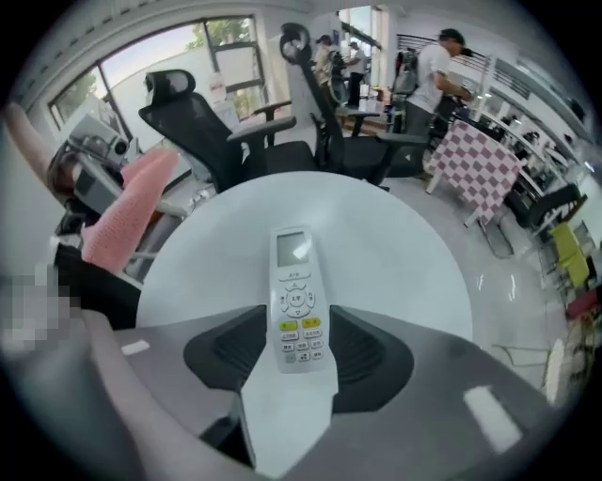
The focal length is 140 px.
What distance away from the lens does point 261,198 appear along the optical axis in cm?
24.3

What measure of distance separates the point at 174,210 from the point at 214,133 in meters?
0.34

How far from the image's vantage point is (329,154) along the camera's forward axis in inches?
25.43

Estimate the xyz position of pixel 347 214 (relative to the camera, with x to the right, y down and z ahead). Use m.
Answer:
(0.071, -0.036, 0.200)

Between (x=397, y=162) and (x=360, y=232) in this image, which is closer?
(x=360, y=232)

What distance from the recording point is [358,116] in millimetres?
740

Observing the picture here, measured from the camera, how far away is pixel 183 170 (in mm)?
1826

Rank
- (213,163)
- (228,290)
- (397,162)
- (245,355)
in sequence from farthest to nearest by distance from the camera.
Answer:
(397,162) → (213,163) → (228,290) → (245,355)

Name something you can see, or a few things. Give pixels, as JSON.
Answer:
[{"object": "remote control", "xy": [298, 305]}]

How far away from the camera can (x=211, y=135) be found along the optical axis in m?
0.40

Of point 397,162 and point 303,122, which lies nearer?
point 397,162

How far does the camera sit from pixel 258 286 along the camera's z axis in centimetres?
16.1

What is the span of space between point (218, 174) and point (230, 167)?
0.10m

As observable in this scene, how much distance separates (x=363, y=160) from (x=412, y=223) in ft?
2.09

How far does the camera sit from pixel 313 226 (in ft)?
0.65

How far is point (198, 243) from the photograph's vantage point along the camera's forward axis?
20.9 centimetres

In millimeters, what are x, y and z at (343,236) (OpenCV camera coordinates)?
(59, -4, 182)

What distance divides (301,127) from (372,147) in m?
2.26
